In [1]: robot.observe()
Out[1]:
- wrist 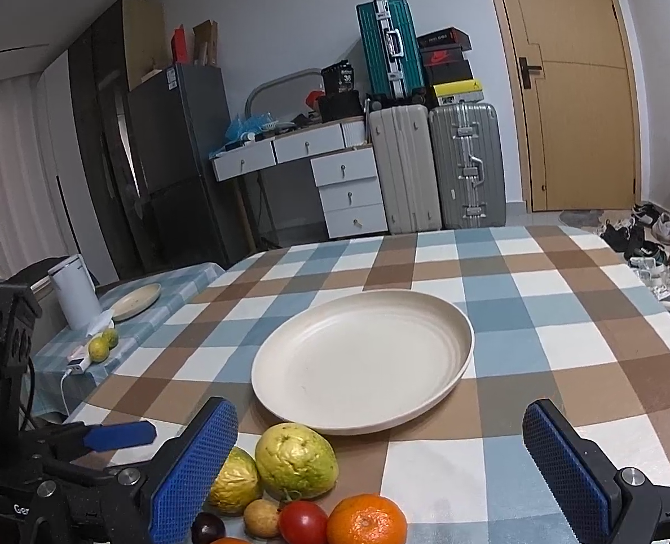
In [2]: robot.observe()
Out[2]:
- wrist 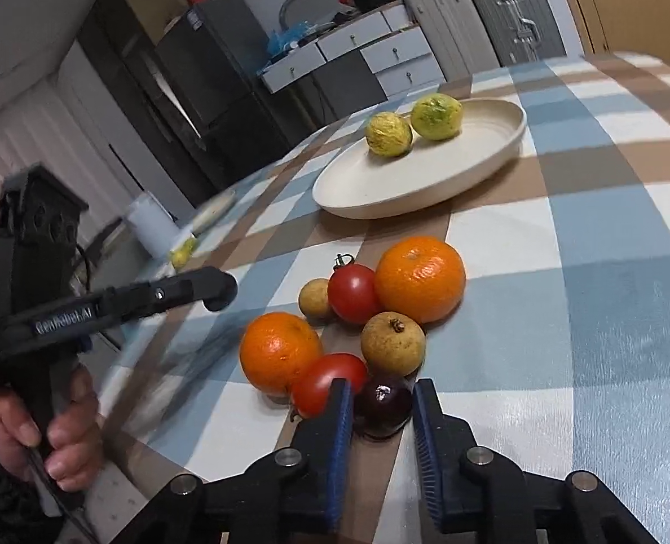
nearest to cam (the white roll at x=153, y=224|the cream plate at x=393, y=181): The cream plate
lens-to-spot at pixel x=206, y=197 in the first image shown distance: 207.9 cm
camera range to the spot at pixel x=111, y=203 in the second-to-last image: 243.9 cm
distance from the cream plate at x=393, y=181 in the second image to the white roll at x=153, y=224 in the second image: 107.9 cm
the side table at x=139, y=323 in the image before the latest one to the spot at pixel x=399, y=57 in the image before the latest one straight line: 166.6 cm
